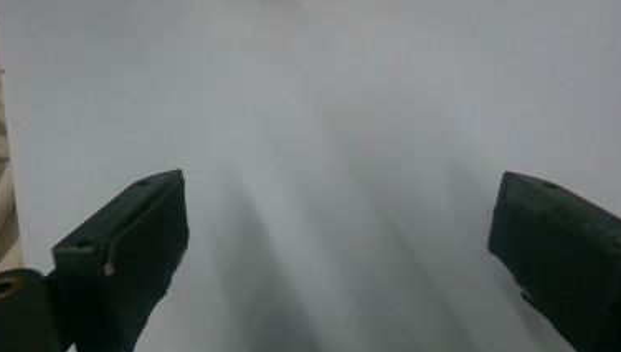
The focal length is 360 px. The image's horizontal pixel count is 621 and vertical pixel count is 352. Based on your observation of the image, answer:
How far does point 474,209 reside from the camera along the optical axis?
0.133 m

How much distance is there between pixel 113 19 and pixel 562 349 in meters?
0.243

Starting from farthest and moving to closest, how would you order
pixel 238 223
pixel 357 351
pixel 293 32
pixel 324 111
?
pixel 293 32 > pixel 324 111 > pixel 238 223 > pixel 357 351

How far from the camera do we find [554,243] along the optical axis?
0.239 ft

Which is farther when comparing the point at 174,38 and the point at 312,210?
the point at 174,38

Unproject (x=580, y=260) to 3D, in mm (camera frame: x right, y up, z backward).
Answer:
(49, -15, -67)

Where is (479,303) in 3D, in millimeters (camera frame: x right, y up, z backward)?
(55, -41, -119)

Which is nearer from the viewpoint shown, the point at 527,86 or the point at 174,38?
the point at 527,86

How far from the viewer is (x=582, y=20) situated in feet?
0.577

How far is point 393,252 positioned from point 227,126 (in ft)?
0.281

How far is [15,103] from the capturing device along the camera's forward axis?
0.166m

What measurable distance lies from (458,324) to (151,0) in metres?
0.215

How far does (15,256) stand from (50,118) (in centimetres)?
8.4

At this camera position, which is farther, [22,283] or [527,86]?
[527,86]

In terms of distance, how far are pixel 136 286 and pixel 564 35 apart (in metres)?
0.206

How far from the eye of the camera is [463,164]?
0.466ft

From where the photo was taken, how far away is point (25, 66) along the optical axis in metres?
0.177

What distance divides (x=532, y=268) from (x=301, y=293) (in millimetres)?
70

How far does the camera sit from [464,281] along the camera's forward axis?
122mm

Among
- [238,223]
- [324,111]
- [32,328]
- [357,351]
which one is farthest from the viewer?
[324,111]

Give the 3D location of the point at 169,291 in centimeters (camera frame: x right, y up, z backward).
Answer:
(-4.9, -4.0, -12.4)

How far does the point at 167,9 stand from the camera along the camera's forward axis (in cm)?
19.2

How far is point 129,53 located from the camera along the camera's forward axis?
17.7 centimetres
